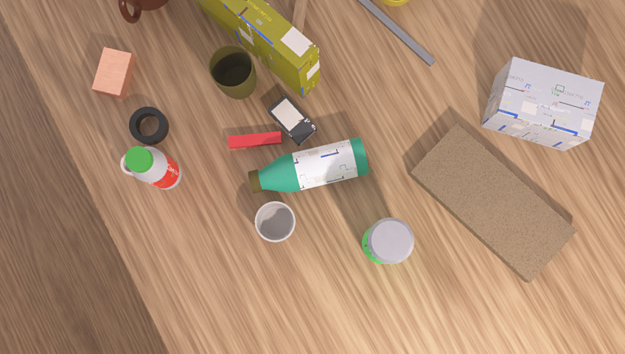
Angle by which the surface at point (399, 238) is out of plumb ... 90°
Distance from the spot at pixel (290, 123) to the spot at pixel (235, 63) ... 11.5 cm
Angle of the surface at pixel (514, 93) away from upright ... 90°
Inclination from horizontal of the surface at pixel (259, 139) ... 0°
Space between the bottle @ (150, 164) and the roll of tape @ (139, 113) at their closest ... 2.2 cm
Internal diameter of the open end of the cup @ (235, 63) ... 5.4 cm
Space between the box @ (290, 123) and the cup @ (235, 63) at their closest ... 3.3 cm
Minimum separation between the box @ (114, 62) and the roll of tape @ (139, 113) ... 2.9 cm
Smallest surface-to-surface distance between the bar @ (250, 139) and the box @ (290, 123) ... 0.5 cm
